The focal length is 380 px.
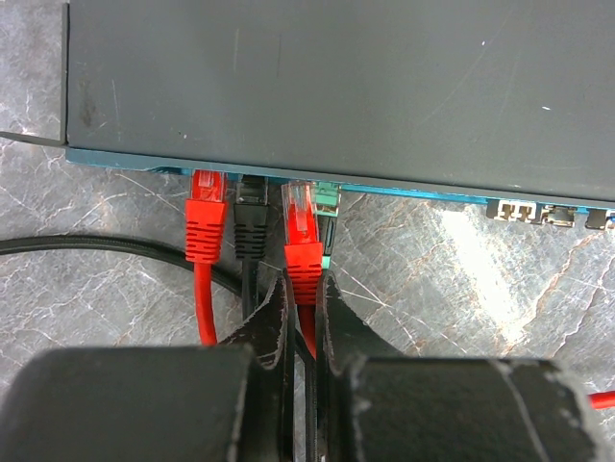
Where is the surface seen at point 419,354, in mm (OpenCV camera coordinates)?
(48, 55, 170)

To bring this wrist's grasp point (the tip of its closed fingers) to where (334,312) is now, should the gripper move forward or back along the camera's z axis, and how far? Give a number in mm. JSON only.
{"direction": "back", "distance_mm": 51}

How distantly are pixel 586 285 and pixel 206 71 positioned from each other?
182 millimetres

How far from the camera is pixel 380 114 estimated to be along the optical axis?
11.5 centimetres

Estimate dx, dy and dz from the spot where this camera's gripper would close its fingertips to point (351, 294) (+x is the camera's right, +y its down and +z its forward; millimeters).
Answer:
(18, 8, 16)

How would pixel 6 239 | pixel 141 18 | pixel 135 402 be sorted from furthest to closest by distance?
pixel 6 239 > pixel 141 18 > pixel 135 402

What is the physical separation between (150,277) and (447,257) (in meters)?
0.13

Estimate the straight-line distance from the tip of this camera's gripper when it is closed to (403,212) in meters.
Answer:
0.05

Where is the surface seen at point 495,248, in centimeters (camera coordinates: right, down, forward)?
(8.1, 0.7, 16.6)

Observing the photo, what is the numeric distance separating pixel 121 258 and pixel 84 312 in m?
0.03

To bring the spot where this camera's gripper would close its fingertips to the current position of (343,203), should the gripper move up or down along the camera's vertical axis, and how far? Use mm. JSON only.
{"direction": "up", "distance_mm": 31}

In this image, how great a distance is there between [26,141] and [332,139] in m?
0.13

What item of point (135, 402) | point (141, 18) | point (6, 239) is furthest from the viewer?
point (6, 239)

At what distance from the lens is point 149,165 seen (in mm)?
114

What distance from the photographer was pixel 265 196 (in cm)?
14.1

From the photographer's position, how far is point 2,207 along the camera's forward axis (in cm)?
15.5

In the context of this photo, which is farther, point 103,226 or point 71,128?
point 103,226

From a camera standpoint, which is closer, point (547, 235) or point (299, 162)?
point (299, 162)

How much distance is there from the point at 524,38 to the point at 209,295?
0.13 metres

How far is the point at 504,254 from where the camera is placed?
166 millimetres

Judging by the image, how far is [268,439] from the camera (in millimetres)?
52

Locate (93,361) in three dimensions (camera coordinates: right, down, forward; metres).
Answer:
(-0.020, 0.011, 0.033)

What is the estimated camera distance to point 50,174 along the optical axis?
15.5cm

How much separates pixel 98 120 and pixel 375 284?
12.0 cm

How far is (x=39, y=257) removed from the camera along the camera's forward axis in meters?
0.16

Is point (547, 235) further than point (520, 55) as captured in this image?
Yes

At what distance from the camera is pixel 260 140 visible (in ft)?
0.38
